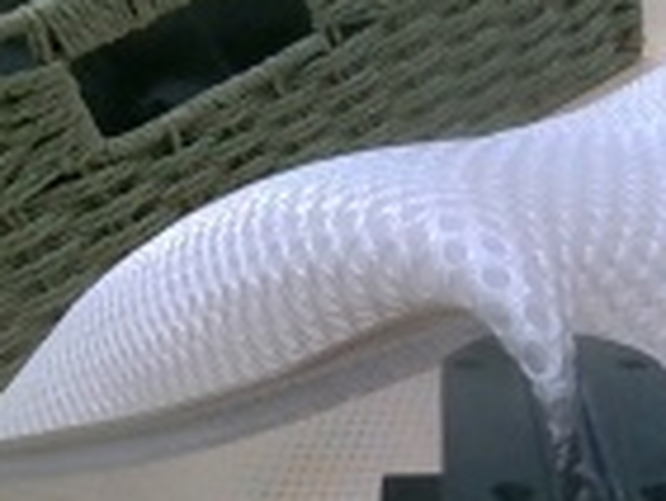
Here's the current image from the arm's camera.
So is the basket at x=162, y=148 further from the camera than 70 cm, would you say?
no
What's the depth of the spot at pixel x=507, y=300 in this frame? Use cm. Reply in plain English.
The camera is 12.3 cm from the spot at pixel x=507, y=300.
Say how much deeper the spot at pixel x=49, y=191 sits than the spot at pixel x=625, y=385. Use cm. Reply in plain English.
Close to 21.3 cm.
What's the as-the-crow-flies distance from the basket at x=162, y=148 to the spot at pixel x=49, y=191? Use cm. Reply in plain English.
I get 3.7 cm.
